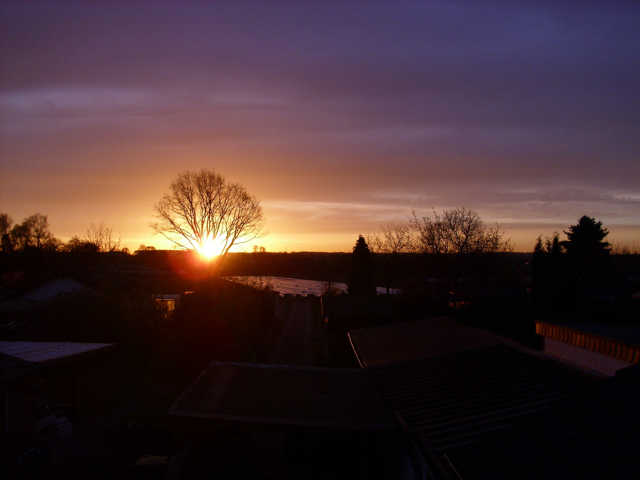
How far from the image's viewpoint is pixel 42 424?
10.9 meters

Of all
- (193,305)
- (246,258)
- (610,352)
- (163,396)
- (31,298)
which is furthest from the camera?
(246,258)

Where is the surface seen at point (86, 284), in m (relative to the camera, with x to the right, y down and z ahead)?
(-16.29, 3.08, 26.77)

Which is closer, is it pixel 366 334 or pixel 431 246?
pixel 366 334

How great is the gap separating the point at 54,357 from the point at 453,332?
1324cm

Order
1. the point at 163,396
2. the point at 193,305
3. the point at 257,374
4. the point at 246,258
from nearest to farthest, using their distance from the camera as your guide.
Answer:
the point at 257,374
the point at 163,396
the point at 193,305
the point at 246,258

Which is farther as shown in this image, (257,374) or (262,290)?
(262,290)

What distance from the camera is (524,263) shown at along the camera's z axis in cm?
4988

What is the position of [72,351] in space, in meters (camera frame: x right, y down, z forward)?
(-8.59, 3.88, 13.33)

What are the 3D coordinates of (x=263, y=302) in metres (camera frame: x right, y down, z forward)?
(-4.19, 4.59, 28.44)

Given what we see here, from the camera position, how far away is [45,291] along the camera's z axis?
27359 mm

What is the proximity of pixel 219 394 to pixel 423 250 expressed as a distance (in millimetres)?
25543

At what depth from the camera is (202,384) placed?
962 centimetres

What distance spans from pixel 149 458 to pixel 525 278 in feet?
162

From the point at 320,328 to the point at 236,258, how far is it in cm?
2034

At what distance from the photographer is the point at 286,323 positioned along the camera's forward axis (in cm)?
3506

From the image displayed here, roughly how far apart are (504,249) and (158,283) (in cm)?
2871

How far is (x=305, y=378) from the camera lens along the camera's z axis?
10.4 metres

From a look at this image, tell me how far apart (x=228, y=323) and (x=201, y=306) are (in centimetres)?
415

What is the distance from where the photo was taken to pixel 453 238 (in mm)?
30922

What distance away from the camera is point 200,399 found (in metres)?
8.52

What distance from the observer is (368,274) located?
42188 mm

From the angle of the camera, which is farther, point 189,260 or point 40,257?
point 40,257
